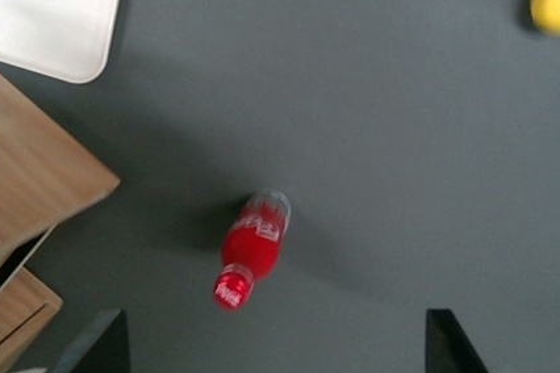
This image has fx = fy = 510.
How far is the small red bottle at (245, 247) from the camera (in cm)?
46.3
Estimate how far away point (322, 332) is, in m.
0.605
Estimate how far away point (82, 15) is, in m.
0.544
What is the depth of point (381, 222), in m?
0.570
